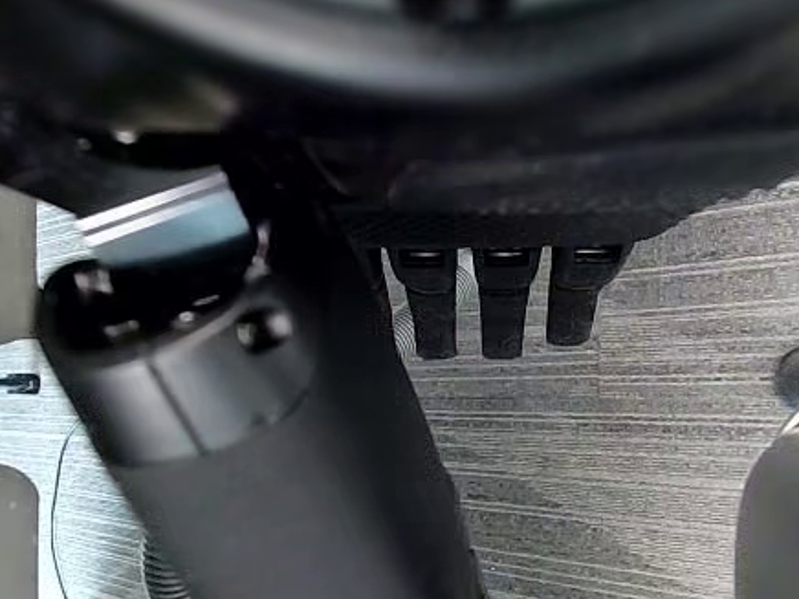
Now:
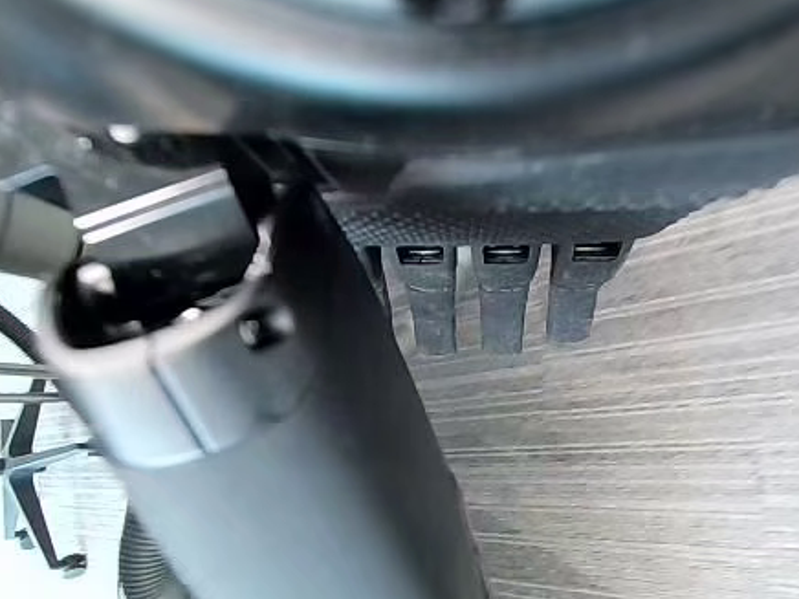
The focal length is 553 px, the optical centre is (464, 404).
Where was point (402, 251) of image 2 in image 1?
on the gripper
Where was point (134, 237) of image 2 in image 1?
moved
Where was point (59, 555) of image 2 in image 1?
out of view
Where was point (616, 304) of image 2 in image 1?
[697, 259]
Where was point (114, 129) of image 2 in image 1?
on the gripper
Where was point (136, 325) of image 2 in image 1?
on the gripper
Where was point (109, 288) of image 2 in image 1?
on the gripper
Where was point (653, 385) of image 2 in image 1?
[733, 353]
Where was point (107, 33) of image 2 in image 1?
on the gripper
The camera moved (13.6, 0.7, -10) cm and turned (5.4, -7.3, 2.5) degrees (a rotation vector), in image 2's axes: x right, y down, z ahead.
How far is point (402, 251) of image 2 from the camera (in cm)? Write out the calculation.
In image 1: it moves with the camera, so can't triangulate
Depth by eye: about 11.0 cm
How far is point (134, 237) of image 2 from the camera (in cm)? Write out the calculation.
In image 1: it moved, so can't triangulate
Depth by eye: about 5.1 cm
